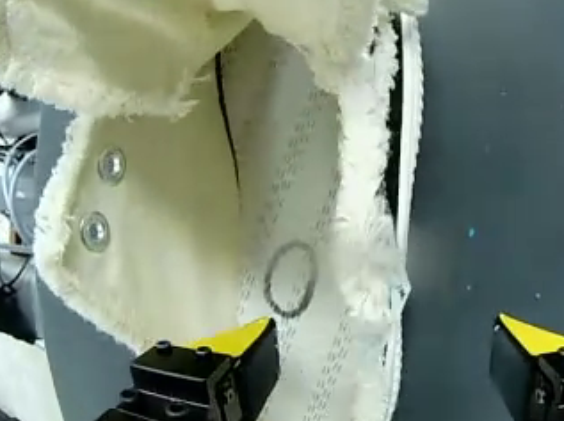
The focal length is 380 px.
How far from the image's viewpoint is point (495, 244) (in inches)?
5.73

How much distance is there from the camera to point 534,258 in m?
0.140

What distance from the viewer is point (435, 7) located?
150 millimetres

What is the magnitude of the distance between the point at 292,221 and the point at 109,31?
0.105 m

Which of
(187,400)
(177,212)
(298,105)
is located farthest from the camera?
(298,105)

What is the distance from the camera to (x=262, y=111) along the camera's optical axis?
0.164m

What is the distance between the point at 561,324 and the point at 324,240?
0.121 metres

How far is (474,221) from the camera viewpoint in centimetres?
14.8

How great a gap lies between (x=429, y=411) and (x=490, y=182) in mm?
115

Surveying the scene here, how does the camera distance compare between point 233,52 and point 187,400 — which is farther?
point 233,52

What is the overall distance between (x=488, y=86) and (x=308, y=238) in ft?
0.349

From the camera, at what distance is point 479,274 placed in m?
0.148

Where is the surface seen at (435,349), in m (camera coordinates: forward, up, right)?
(0.154, -0.065, 0.066)

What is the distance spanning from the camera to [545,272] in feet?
0.456

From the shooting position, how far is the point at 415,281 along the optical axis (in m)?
0.155

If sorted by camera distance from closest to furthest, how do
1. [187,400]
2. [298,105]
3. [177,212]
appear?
[187,400] → [177,212] → [298,105]

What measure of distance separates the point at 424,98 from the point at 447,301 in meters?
0.092

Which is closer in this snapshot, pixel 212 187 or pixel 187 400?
pixel 187 400

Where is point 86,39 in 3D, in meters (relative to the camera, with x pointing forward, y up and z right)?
(0.076, 0.039, -0.051)

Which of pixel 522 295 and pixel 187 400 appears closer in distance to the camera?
pixel 187 400

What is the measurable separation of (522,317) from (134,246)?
0.533 feet

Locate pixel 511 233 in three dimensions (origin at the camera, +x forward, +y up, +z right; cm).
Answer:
(14.3, -1.1, 10.0)

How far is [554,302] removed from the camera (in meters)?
0.138
